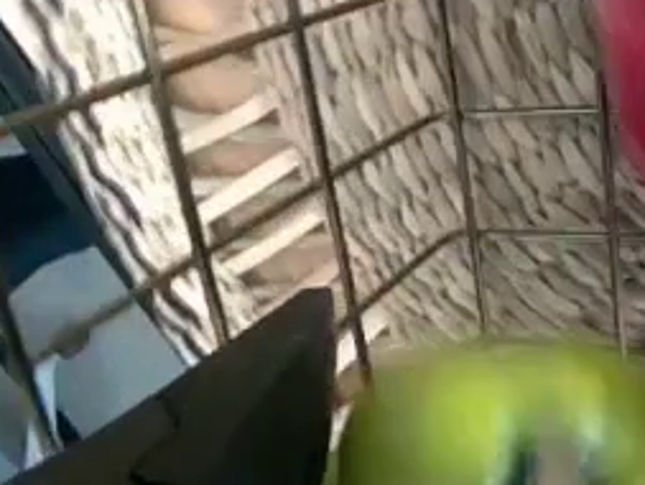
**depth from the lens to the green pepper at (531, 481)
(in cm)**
7.3 cm

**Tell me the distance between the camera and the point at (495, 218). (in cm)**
17.2 cm

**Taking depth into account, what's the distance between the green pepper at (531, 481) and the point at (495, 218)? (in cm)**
10.4 cm

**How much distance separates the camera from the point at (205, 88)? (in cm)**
19.1 cm

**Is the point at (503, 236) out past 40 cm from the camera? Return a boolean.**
false

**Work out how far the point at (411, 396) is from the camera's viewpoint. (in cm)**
8.0 cm

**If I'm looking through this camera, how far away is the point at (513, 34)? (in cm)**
15.2 cm

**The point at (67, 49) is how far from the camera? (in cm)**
19.9 cm

